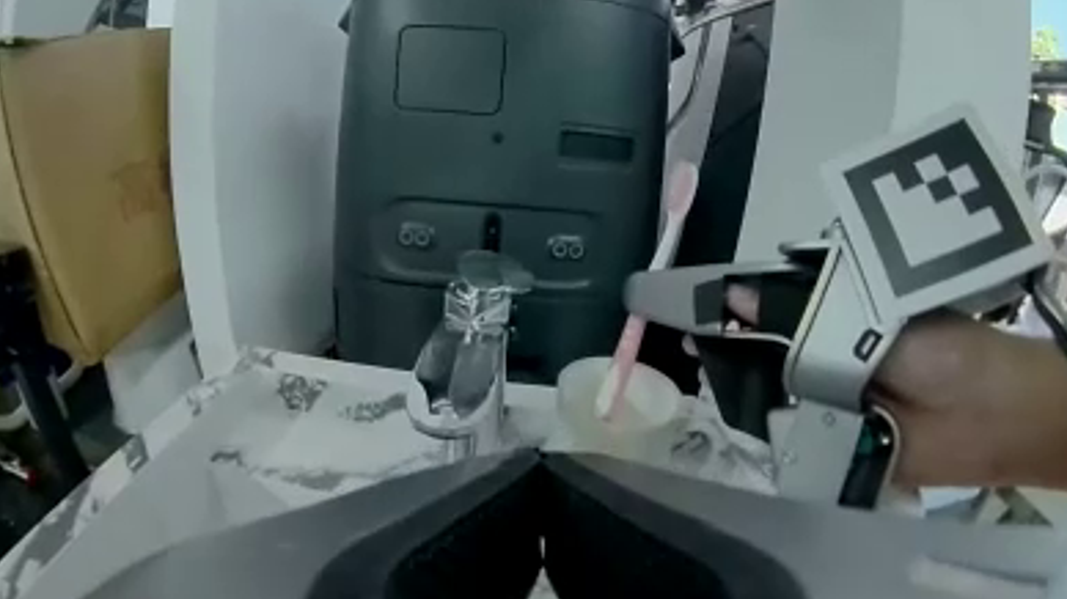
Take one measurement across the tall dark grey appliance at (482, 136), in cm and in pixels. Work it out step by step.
Actual size ≈ 52.0 cm
Edges: (338, 124), (664, 152)
Size in pixels = √((664 - 338)² + (152 - 124)²) = 327 px
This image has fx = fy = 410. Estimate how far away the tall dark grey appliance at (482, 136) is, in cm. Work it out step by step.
Depth = focal length · actual size / size in pixels = 410 · 52.0 / 327 = 65.2 cm
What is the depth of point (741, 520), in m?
0.063
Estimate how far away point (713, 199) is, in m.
0.811
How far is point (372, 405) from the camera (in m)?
0.324
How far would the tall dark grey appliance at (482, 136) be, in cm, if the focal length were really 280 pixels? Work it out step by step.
Depth = focal length · actual size / size in pixels = 280 · 52.0 / 327 = 44.5 cm
